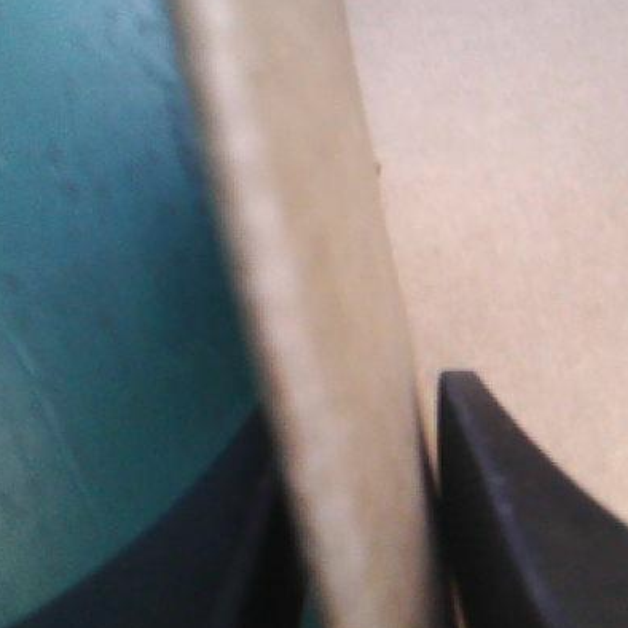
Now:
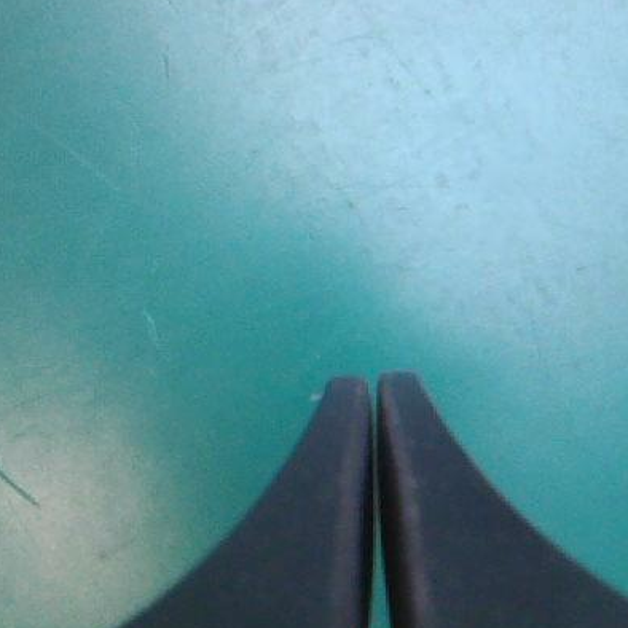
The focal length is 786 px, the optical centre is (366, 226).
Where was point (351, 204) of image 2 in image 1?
out of view
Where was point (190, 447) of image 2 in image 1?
out of view
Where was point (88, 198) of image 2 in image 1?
out of view
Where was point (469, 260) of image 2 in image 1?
out of view
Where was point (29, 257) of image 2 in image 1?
out of view
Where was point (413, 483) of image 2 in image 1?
on the gripper
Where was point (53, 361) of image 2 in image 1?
out of view
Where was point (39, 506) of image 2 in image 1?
out of view
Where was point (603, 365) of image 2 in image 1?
out of view
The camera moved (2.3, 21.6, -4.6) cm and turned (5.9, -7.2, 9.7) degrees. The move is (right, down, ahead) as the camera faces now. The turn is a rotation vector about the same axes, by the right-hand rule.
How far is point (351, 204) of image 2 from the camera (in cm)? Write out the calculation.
Same point in image 1: out of view, so can't triangulate
Estimated depth ~ 21.4 cm
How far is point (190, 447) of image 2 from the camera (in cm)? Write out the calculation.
Same point in image 1: out of view, so can't triangulate
Estimated depth ~ 21.2 cm
